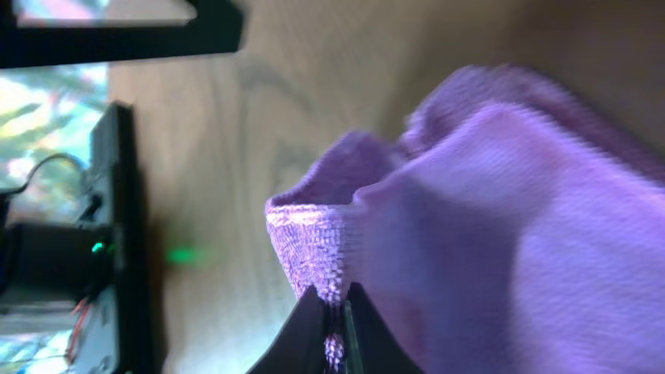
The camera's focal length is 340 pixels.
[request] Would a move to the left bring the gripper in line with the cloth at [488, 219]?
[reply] nope
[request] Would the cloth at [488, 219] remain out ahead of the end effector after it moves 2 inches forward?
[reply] nope
